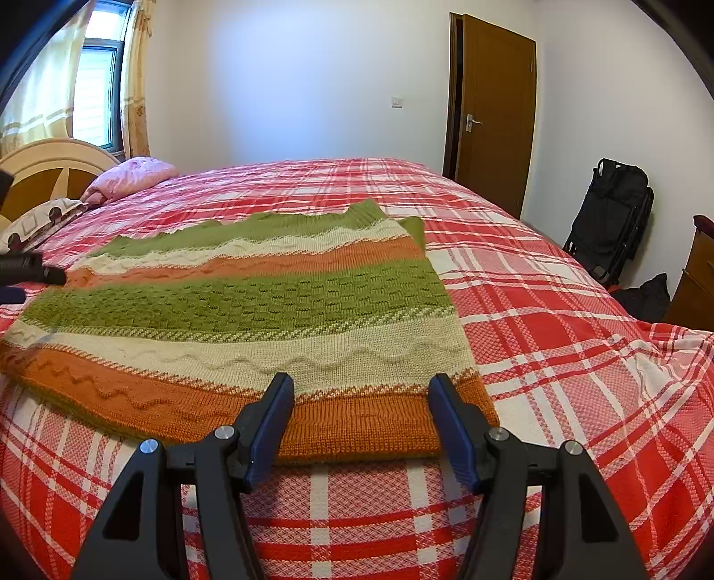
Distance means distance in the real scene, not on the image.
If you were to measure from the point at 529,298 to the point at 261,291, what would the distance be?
19.8cm

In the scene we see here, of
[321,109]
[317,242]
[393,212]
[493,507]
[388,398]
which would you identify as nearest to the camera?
[493,507]

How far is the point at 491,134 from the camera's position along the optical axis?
5.919 feet

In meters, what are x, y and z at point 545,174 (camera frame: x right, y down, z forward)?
(1.698, -1.218, 1.880)

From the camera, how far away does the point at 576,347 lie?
0.140 metres

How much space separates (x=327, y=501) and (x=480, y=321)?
137 mm

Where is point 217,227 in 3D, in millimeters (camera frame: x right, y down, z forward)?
(-171, -96, 289)

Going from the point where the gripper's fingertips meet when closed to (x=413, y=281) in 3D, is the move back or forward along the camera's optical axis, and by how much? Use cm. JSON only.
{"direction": "forward", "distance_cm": 3.5}

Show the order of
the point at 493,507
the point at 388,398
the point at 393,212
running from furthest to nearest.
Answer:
the point at 393,212 > the point at 388,398 > the point at 493,507

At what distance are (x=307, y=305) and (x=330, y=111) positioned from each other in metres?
2.263

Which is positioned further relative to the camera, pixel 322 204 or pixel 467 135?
pixel 467 135

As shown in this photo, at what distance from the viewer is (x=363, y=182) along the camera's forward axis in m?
0.569

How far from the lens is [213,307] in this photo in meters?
0.155

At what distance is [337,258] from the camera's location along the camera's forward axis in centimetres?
19.6

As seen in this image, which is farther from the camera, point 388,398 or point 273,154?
point 273,154

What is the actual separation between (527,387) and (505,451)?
73mm

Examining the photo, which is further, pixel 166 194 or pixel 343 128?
pixel 343 128

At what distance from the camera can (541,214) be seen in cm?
206.0

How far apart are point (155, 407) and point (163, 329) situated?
0.199ft

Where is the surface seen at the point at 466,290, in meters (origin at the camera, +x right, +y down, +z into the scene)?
(0.080, -0.012, 0.195)

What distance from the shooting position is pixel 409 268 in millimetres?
175

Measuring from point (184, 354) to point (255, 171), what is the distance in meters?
0.992

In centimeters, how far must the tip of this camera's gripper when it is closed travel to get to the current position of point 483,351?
7.2

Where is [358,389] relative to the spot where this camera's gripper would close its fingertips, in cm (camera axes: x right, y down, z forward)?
(-0.2, 0.0, -1.0)

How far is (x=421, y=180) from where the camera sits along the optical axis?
62.4cm

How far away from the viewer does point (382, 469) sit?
9.6 cm

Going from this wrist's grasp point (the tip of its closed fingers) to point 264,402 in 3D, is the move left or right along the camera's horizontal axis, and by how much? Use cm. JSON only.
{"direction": "left", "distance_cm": 3.5}
